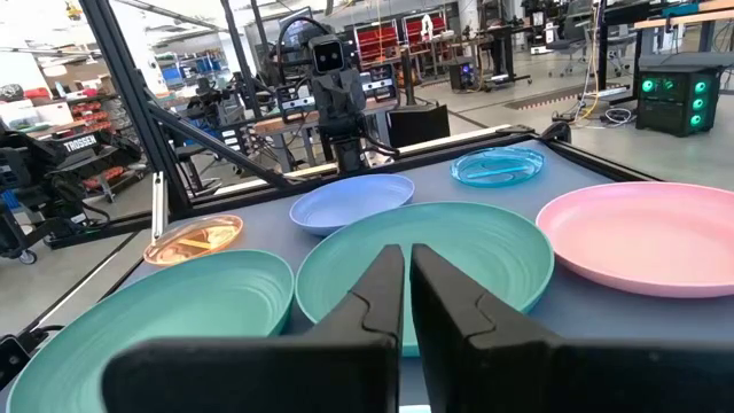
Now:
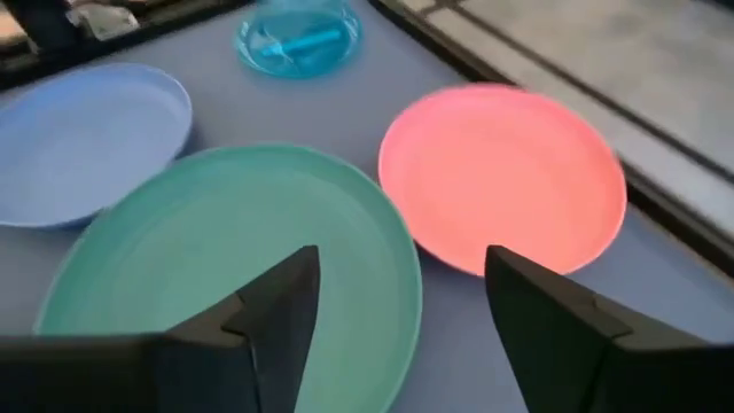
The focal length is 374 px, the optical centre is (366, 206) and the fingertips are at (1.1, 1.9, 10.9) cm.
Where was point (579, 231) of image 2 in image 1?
[724, 268]
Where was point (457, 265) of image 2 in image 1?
[585, 267]
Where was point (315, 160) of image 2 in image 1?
[489, 209]
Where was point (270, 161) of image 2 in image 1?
[457, 210]
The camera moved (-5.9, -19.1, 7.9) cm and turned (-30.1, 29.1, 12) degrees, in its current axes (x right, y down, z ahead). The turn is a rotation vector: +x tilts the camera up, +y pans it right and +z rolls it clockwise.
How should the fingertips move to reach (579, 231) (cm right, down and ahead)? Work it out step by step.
Match in image 1: (724, 268)
Lens distortion: small
With the camera's turn undone = (724, 268) rotated by (30.1, -29.1, -12) degrees = (463, 26)
Shift in y = 26 - 231 = -205 px
Pixels from centre = 26 - 206 = -180 px
Depth = (focal length × move down - pixels from centre × move ahead) / shift = (374 × (-19.1) - (-180) × 7.9) / (-205) = (-7143.4 - (-1422)) / (-205) = -5721.4 / (-205) = 27.9 cm
Right of the camera = (x - centre x) × depth / focal length = (579 - 366) × 27.9 / 374 = 15.9 cm
Down from the camera = (y - centre y) × depth / focal length = (231 - 206) × 27.9 / 374 = 1.9 cm
Offset = (right, down, depth) - fingertips = (15.9, 1.9, 27.9) - (1.1, 1.9, 10.9) = (14.8, 0.0, 17.0) cm
Between the fingers? no
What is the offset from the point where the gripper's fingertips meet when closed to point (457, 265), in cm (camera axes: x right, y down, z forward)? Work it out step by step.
Match in image 1: (585, 267)
Lens distortion: small
With the camera's turn undone = (585, 267) rotated by (30.1, -29.1, -12) degrees = (366, 41)
Shift in y = 41 - 265 = -224 px
Pixels from centre = 41 - 206 = -165 px
Depth = (focal length × move down - pixels from centre × move ahead) / shift = (374 × (-19.1) - (-165) × 7.9) / (-224) = (-7143.4 - (-1303.5)) / (-224) = -5839.9 / (-224) = 26.1 cm
Right of the camera = (x - centre x) × depth / focal length = (457 - 366) × 26.1 / 374 = 6.4 cm
Down from the camera = (y - centre y) × depth / focal length = (265 - 206) × 26.1 / 374 = 4.1 cm
Offset = (right, down, depth) - fingertips = (6.4, 4.1, 26.1) - (1.1, 1.9, 10.9) = (5.3, 2.2, 15.2) cm
Between the fingers? no
